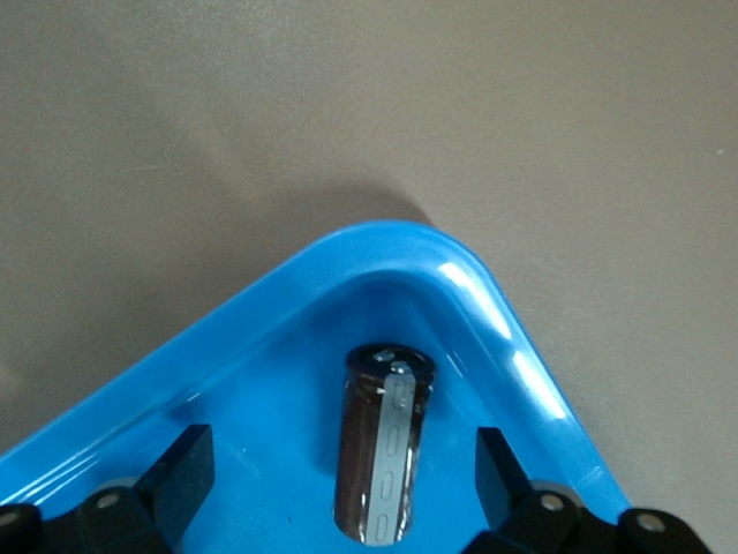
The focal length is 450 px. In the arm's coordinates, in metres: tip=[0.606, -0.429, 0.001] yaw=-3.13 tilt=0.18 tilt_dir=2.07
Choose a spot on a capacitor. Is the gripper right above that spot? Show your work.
Capacitor: pixel (384, 446)
Going straight down, the gripper lands at: (344, 451)
Offset right in the picture ≈ 0.012 m
Offset up in the picture ≈ 0.019 m
Picture right, in the arm's axes = (cos(yaw), sin(yaw)) = (cos(-3.13), sin(-3.13)) = (-1.000, -0.012)
Picture up, in the arm's axes = (-sin(yaw), cos(yaw)) = (0.012, -1.000)
Move = offset right × picture right + offset up × picture up = 0.012 × (-1.000, -0.012) + 0.019 × (0.012, -1.000) = (-0.012, -0.019) m
New position = tip + move = (0.606, -0.429) + (-0.012, -0.019) = (0.594, -0.448) m
Length of the move = √((-0.012)² + (-0.019)²) = 0.022 m
Lined up (within 0.02 m)? 0.022 ≥ 0.02, so no
